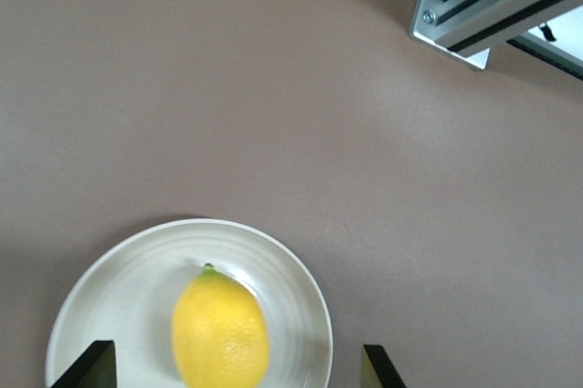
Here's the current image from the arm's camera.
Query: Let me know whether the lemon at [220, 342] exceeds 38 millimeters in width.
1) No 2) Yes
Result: 2
